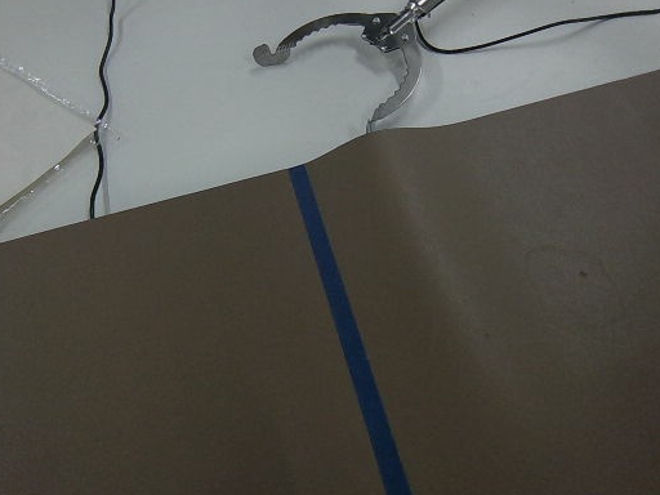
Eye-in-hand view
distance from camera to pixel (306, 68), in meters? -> 0.554 meters
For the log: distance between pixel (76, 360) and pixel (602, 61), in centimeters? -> 48.4 centimeters
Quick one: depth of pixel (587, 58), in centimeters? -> 53.0 centimeters
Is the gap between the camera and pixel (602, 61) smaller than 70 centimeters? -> yes
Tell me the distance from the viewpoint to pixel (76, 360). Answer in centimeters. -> 30.1 centimeters
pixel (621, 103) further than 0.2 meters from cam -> yes
